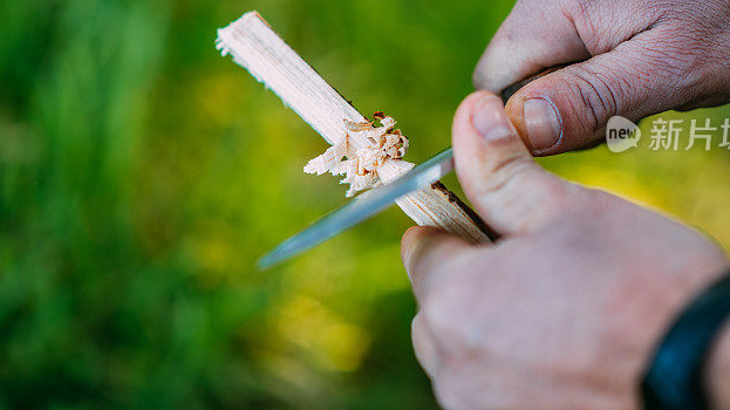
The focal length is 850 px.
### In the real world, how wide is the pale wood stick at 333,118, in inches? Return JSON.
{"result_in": 0.7}

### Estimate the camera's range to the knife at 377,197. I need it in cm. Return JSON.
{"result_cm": 30.7}

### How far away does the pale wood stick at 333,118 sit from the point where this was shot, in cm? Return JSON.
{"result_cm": 35.8}

